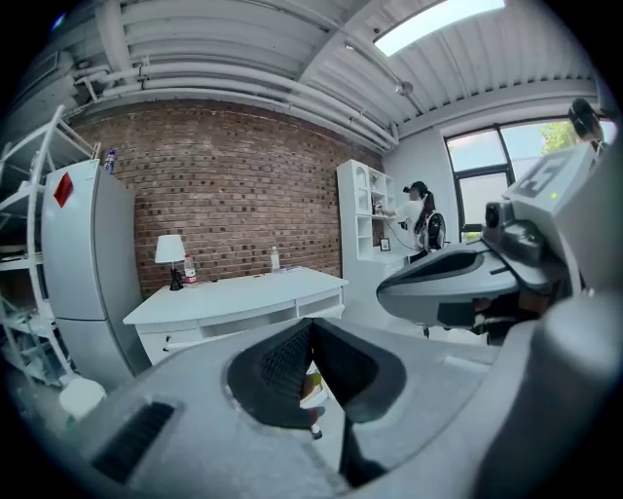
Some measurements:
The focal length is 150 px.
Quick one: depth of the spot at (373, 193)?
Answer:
5.9 ft
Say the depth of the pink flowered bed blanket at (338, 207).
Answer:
I don't see any pink flowered bed blanket in this image.
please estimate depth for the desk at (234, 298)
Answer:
2.3 ft
